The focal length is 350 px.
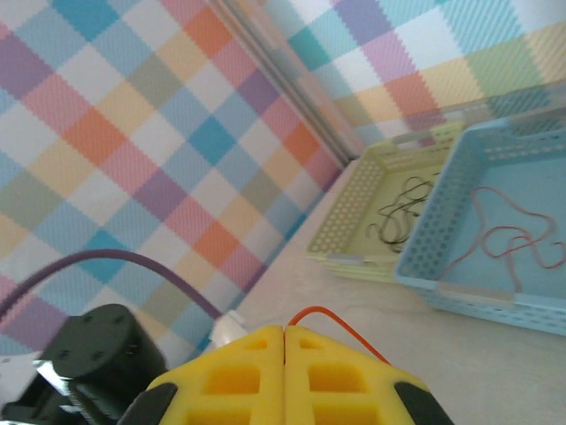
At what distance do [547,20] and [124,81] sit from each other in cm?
71.9

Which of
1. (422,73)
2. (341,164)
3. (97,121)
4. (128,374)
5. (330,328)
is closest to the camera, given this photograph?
(128,374)

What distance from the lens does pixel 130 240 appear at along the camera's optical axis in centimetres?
74.5

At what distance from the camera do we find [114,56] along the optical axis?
27.73 inches

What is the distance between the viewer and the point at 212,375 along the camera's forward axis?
0.07 meters

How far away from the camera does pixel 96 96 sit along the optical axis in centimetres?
69.5

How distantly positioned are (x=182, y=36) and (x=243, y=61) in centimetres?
14.9

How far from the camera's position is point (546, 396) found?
32.4 centimetres

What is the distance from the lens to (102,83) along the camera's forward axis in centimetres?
69.8

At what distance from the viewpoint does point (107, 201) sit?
718 mm

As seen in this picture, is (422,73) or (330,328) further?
(422,73)

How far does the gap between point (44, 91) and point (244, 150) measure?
41.9 cm

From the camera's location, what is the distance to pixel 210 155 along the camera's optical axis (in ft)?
2.67

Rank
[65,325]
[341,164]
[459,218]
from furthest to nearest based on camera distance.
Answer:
[341,164] → [459,218] → [65,325]

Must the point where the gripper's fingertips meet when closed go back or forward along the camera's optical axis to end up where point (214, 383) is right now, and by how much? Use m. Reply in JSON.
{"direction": "back", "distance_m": 0.024}

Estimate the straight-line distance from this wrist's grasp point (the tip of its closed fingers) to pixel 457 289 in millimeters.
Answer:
331

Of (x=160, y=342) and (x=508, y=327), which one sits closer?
(x=508, y=327)

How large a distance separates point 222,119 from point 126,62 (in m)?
0.23

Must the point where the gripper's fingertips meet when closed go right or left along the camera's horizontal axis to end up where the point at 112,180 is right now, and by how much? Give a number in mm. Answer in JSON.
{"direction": "left", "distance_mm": 347}

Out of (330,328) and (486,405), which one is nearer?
(486,405)

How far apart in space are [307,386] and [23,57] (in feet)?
2.66

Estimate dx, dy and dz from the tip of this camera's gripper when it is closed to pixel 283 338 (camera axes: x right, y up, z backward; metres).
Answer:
(0.000, 0.006, 0.011)

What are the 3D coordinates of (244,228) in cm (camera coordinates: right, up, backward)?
(-8.6, -3.8, -86.9)

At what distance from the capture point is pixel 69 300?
0.70 m

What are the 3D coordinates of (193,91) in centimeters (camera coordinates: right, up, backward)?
(-19.4, 27.6, -78.5)

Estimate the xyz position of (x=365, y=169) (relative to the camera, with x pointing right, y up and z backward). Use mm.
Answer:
(179, 91, -716)

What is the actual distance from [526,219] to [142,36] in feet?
2.54
